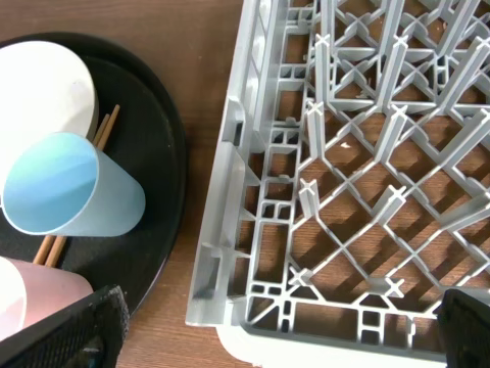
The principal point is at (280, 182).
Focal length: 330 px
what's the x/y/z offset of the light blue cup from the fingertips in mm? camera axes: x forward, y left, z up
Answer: (191, 179, 24)
